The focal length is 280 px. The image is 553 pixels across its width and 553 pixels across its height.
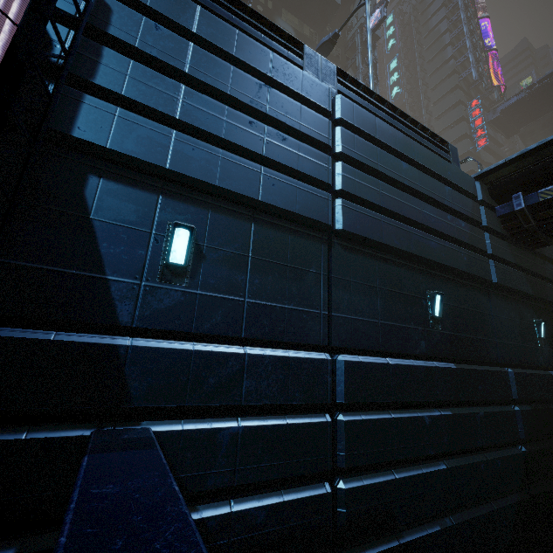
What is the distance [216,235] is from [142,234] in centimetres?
106

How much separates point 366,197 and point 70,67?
17.8 feet

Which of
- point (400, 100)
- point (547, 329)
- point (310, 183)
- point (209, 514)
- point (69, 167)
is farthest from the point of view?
point (400, 100)

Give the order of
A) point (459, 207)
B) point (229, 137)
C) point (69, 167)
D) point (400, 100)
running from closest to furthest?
point (69, 167)
point (229, 137)
point (459, 207)
point (400, 100)

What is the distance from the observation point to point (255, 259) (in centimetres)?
470

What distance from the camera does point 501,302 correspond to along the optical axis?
336 inches

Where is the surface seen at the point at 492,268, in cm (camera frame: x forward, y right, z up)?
(842, 652, 24)

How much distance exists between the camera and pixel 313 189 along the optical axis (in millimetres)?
5427

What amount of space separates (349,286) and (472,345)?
14.1 feet

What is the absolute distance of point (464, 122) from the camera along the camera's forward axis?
3925cm

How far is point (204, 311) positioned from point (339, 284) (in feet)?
8.85

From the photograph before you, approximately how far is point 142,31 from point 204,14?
4.65 feet

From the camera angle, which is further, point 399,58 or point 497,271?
point 399,58

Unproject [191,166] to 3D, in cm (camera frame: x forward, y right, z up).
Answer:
(428, -130, 168)

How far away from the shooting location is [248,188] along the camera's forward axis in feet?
15.4

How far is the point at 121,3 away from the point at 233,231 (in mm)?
4031

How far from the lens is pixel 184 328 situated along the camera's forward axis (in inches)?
153

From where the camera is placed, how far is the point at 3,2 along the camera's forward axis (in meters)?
3.53

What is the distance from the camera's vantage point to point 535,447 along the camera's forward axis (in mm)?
7283

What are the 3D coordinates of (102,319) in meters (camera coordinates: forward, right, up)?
(3.45, -2.14, -0.53)

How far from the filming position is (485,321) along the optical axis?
7844 millimetres

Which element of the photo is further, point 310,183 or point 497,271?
point 497,271

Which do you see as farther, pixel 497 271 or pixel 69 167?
pixel 497 271
